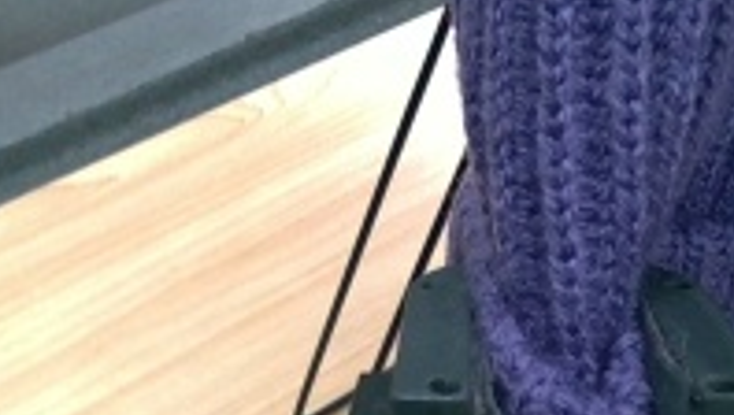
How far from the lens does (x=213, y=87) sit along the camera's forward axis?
56.10 inches

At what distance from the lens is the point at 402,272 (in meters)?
0.36

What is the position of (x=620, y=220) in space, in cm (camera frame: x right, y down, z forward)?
(2.4, 0.1, 7.5)

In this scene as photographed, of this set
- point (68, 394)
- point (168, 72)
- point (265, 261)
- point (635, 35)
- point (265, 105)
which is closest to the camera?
point (635, 35)

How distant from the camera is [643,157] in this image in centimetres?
7.3

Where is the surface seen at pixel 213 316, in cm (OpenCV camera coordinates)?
(-6.6, 4.9, 36.1)

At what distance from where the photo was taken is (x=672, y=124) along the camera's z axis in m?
0.07

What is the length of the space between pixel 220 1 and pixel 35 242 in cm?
124.2

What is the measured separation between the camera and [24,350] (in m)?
0.36

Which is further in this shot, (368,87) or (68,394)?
(368,87)

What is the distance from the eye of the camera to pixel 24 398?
1.131 ft

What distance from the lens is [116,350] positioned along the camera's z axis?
0.36m

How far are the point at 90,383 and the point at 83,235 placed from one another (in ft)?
0.28

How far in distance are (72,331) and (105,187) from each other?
0.284 ft

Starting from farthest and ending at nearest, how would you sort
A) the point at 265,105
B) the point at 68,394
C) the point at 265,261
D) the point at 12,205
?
1. the point at 265,105
2. the point at 12,205
3. the point at 265,261
4. the point at 68,394

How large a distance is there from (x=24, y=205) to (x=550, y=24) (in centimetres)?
39.4

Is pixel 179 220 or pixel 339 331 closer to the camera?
pixel 339 331

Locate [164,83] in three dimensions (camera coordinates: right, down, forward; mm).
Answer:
(-336, -207, 1444)

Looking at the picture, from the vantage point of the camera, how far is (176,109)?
1389 mm

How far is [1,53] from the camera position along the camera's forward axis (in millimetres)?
1542

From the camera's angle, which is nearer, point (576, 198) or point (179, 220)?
point (576, 198)

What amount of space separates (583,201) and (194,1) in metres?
1.59
